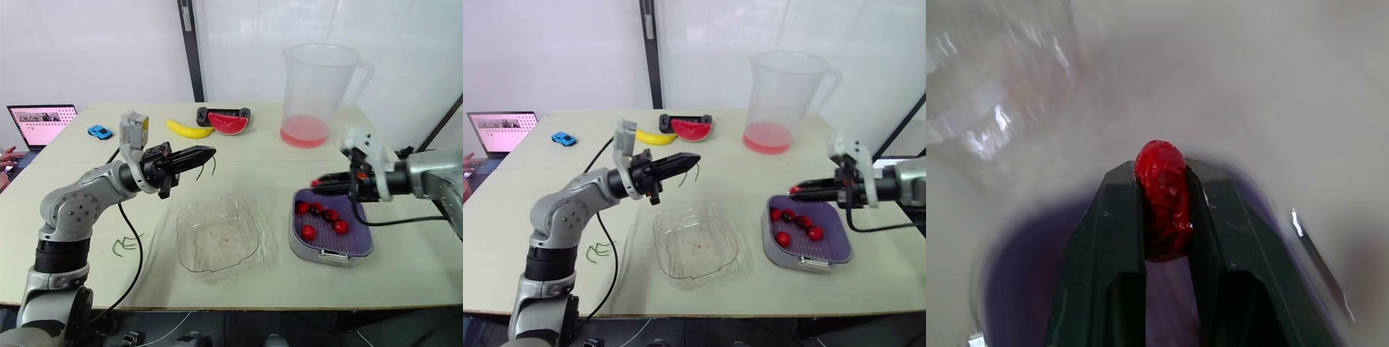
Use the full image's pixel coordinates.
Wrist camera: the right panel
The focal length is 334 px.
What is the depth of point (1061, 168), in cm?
25.5
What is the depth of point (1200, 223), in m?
0.068
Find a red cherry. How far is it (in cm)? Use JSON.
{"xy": [1164, 193], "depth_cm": 7.5}
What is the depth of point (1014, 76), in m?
0.294
